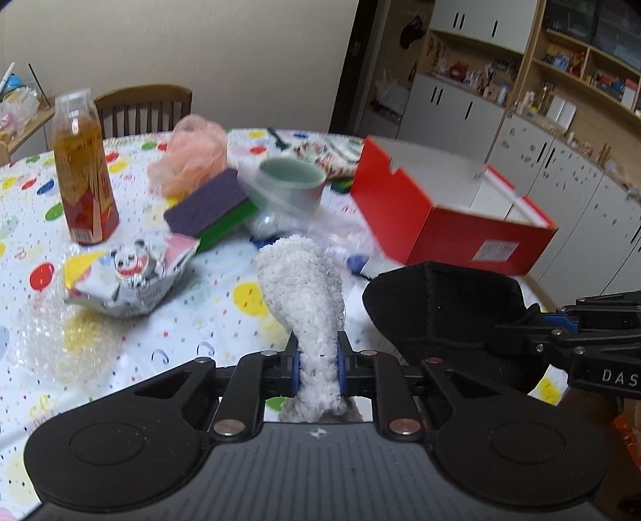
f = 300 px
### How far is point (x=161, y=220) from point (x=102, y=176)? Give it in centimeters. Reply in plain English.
Taking depth into account, point (x=161, y=220) and point (x=102, y=176) are 10.2 cm apart.

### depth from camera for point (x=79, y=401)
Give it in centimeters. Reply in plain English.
By my estimate, point (x=79, y=401) is 16.2 cm from the camera.

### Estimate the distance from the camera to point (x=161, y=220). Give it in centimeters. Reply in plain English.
The camera's distance to point (x=161, y=220) comes out to 34.5 cm.

